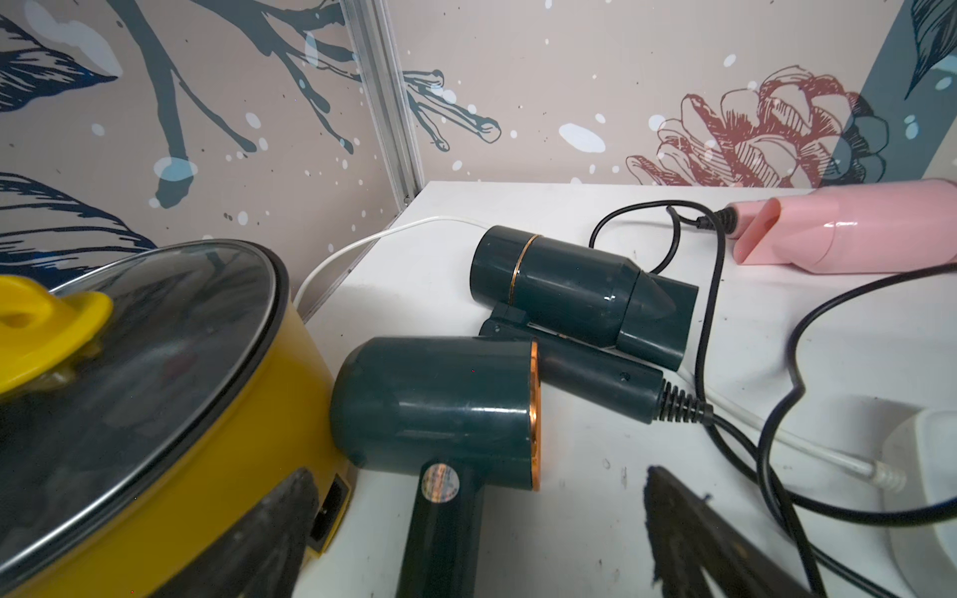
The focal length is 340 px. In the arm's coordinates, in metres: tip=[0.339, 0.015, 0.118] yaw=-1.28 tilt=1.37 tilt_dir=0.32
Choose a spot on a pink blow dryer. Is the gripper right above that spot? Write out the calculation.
Pink blow dryer: at (875, 229)
Spot straight below the gripper: (499, 588)
Gap right in the picture ≈ 0.285 m
Gap up in the picture ≈ 0.174 m
Picture right, in the arm's axes = (cos(yaw), sin(yaw)) = (cos(-1.28), sin(-1.28)) = (0.287, -0.958)
Picture up, in the arm's axes = (-sin(yaw), cos(yaw)) = (0.958, 0.287)
Move = gap right * picture right + gap up * picture up = 0.285 * (0.287, -0.958) + 0.174 * (0.958, 0.287) = (0.248, -0.223) m
Goal = tip + move = (0.339, 0.015) + (0.248, -0.223) = (0.587, -0.208) m
Length of the move = sqrt(0.248^2 + (-0.223)^2) = 0.334 m
Lined up (within 0.02 m)? 0.334 >= 0.02, so no
